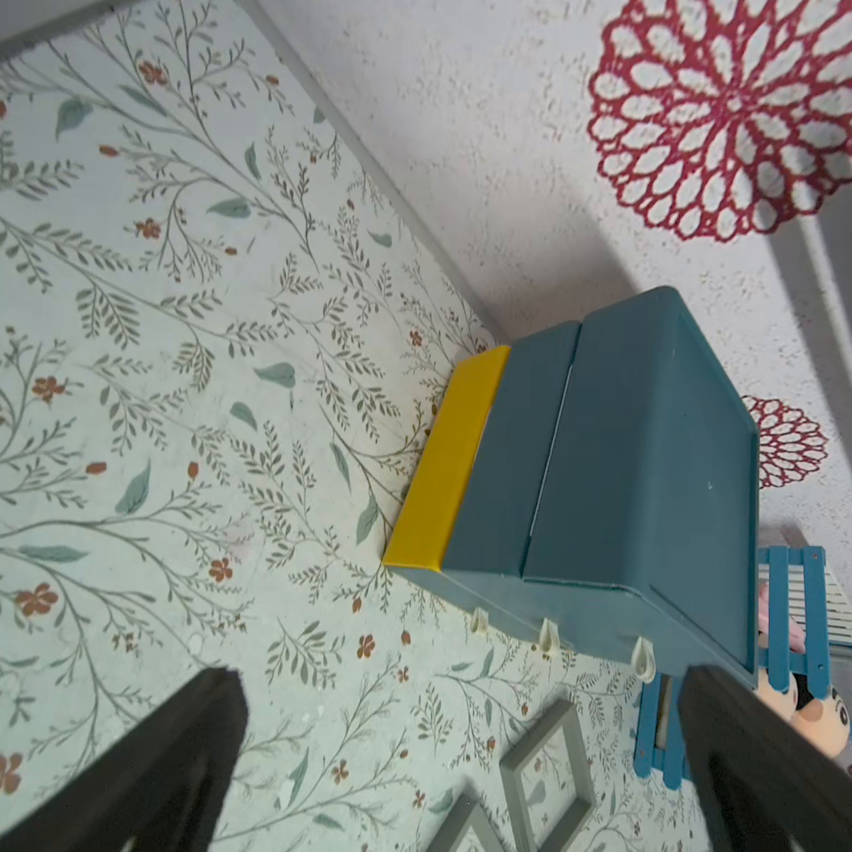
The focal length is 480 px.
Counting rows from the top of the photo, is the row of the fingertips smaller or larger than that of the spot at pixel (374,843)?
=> smaller
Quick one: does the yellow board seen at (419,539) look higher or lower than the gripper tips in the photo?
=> higher
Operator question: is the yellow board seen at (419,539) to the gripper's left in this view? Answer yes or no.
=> yes
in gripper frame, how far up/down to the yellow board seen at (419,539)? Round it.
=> 15 cm down
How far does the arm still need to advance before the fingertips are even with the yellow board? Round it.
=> 23 cm
